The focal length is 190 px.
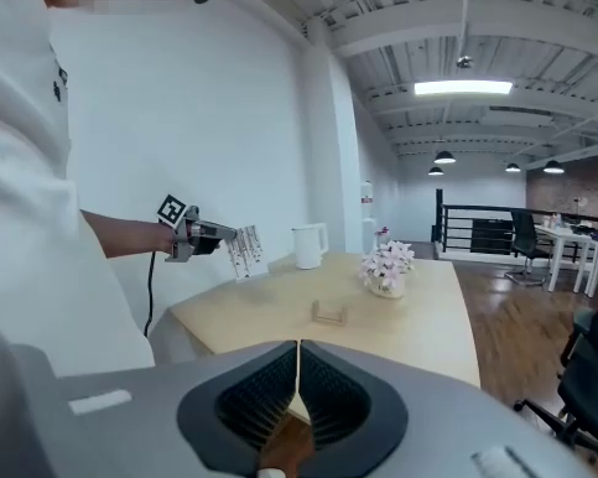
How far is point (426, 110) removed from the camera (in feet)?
9.978

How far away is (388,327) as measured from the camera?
1.506ft

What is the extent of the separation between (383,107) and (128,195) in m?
3.964

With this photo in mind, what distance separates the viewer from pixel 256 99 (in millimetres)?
1034

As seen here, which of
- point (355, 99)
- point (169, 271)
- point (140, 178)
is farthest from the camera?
point (355, 99)

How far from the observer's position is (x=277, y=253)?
4.095 feet

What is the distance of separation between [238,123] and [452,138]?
5129 mm

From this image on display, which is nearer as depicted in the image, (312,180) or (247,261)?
(247,261)

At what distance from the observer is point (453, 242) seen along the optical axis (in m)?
3.468

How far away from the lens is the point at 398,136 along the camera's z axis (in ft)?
13.755

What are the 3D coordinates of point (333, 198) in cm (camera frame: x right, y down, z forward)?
(28.4, -33.2, 151.4)

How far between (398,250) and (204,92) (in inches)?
44.34

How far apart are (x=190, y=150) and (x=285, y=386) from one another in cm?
95.3

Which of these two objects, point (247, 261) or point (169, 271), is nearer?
point (247, 261)

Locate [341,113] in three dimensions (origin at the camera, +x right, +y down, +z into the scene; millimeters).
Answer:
(362, -1092, 1451)

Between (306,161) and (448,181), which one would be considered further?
(448,181)

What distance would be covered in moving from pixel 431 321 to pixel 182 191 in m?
1.038

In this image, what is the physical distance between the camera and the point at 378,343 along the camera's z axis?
1.325 feet

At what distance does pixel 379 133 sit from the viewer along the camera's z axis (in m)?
3.644

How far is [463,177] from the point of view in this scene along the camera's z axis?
12.656 feet

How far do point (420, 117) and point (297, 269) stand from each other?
15.154 ft

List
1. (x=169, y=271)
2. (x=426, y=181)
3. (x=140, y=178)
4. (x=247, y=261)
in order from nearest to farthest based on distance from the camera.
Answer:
(x=247, y=261), (x=140, y=178), (x=169, y=271), (x=426, y=181)

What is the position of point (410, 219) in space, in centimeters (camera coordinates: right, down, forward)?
(304.5, -55.3, 470.1)
